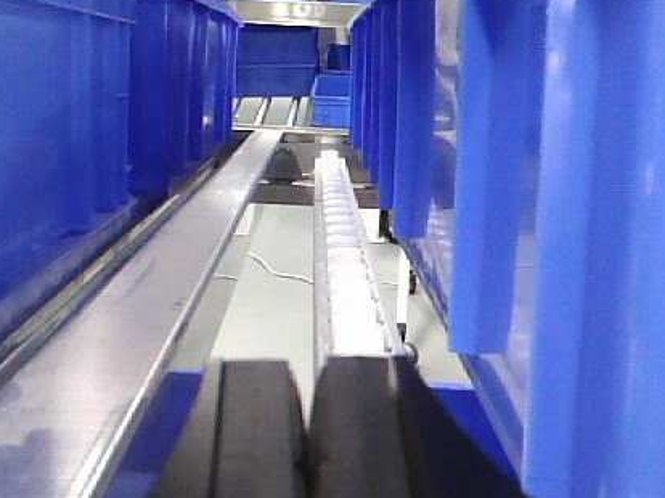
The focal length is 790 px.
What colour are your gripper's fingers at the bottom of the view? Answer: Black or dark grey.
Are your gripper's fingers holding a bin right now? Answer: No, the gripper's fingers are not holding a bin.
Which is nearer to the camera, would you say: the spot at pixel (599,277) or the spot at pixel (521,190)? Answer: The spot at pixel (599,277)
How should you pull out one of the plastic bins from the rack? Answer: Grip its rim and slide it out slowly.
